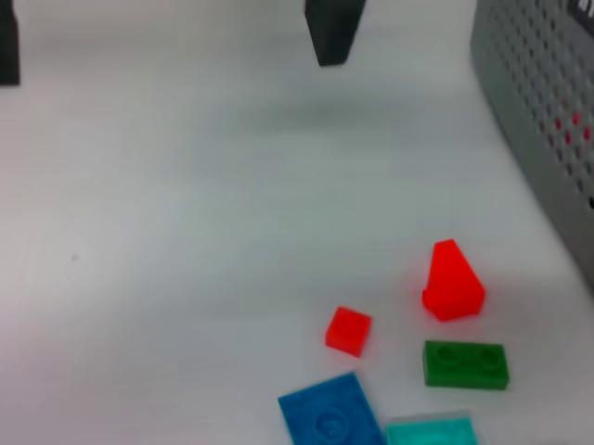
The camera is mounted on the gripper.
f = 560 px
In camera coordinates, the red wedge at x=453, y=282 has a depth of 0.24 m.
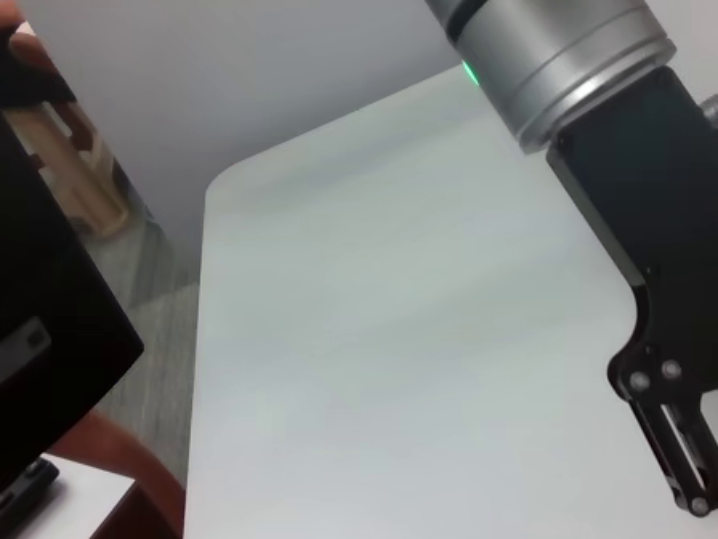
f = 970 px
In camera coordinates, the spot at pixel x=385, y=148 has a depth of 0.65 m.
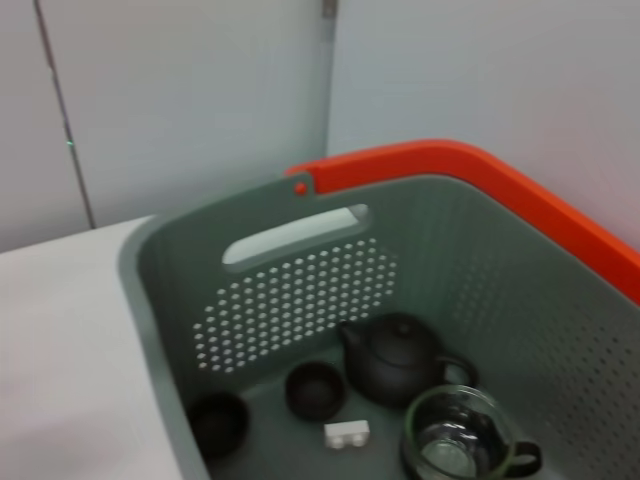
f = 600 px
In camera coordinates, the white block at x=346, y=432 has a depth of 0.45 m.
